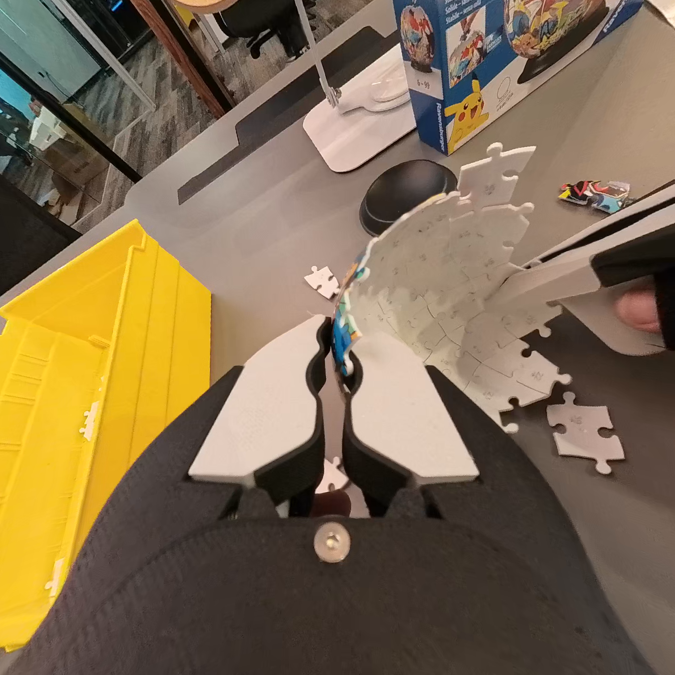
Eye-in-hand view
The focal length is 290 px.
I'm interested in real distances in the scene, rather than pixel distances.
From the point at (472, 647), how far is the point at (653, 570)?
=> I get 16.6 centimetres.
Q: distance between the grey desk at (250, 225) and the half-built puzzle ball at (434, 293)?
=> It comes to 28.0 centimetres.
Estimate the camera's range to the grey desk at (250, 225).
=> Somewhere near 36.5 centimetres.
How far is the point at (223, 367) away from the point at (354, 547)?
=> Approximately 26.5 centimetres.
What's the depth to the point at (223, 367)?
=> That's 28.7 centimetres.
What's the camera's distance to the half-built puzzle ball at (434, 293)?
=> I'd estimate 16.9 centimetres.
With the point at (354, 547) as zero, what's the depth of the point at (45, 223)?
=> Around 74.8 centimetres deeper.
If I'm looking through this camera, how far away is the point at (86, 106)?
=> I'd say 450.9 centimetres.
